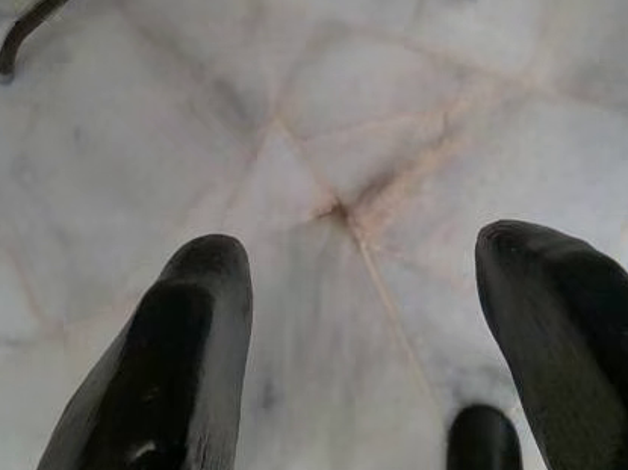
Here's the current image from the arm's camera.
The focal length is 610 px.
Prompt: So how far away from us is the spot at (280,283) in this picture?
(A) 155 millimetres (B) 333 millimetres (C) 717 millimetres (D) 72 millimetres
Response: C

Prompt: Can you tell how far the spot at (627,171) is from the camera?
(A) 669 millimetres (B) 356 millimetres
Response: A

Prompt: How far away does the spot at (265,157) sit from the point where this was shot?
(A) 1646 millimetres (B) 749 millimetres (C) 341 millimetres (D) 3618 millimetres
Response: B

